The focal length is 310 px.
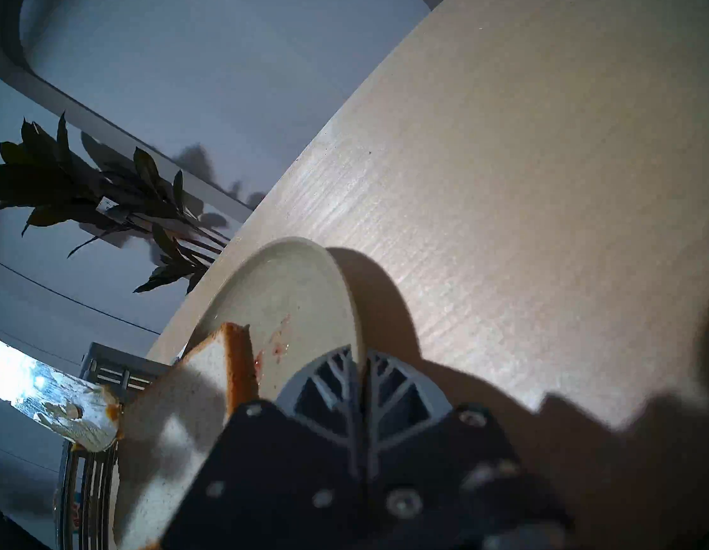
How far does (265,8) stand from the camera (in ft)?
3.237

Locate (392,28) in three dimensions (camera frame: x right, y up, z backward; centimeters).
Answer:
(15.1, 99.4, -111.4)

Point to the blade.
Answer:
(62, 403)

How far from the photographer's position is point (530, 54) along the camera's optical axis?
132 mm

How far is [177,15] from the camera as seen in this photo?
1043 mm

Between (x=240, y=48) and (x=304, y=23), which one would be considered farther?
(x=240, y=48)

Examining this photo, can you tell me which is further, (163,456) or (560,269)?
(163,456)

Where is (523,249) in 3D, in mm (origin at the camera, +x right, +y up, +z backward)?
(57, 8, -100)

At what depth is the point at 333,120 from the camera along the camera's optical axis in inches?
11.11

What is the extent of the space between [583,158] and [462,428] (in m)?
0.098

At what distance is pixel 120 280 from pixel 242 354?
2.178 metres

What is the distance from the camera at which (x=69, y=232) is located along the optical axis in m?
1.525

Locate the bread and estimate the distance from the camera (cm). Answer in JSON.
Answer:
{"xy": [173, 434], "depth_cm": 15.0}

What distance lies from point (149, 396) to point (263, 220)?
18.3 centimetres

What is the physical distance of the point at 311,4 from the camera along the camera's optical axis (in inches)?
39.63

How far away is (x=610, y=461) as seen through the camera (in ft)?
0.198

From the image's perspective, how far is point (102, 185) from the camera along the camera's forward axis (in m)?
1.197

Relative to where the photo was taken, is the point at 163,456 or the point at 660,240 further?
the point at 163,456

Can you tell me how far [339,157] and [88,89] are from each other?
1.670 m
